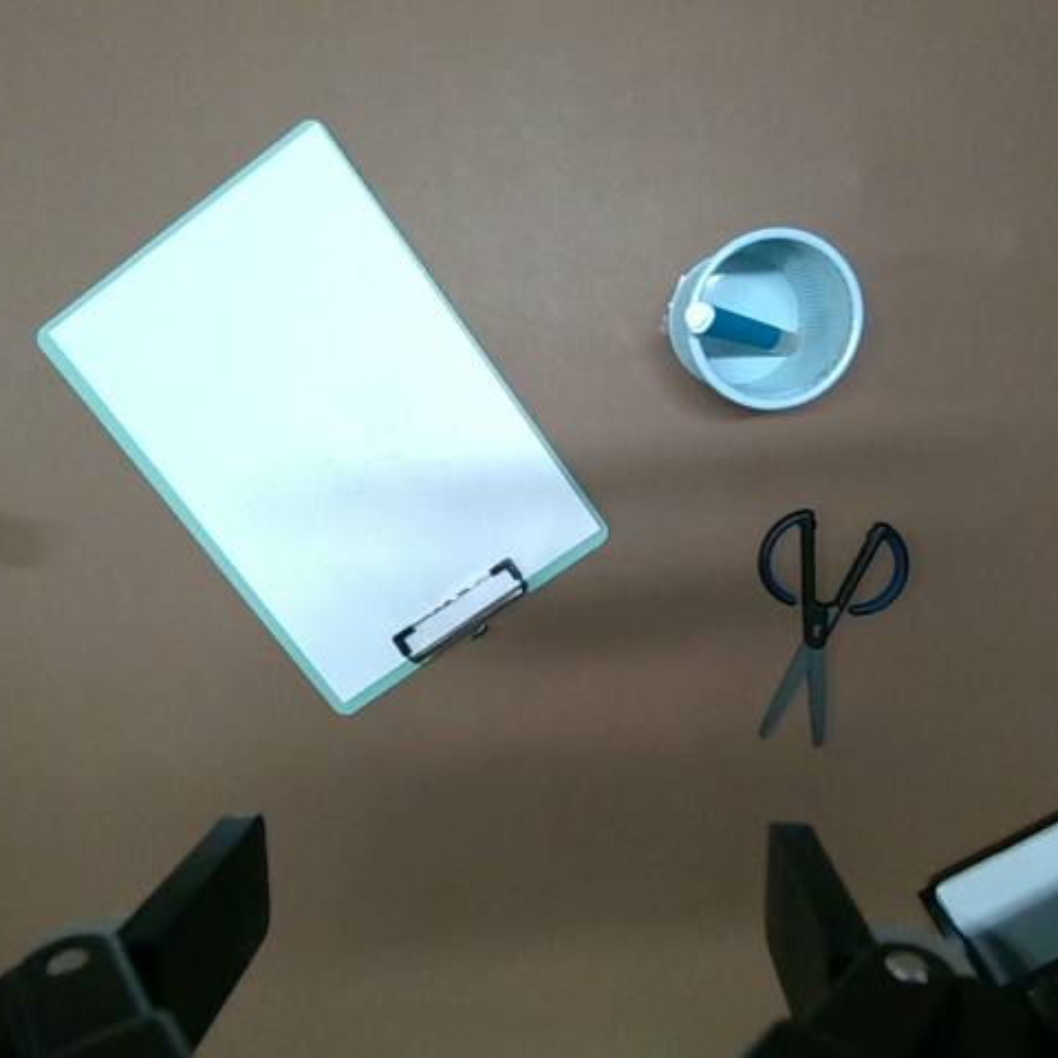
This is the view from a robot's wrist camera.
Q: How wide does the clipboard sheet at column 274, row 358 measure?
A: 282 millimeters, roughly.
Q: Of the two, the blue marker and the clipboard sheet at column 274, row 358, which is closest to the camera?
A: The blue marker sits closer.
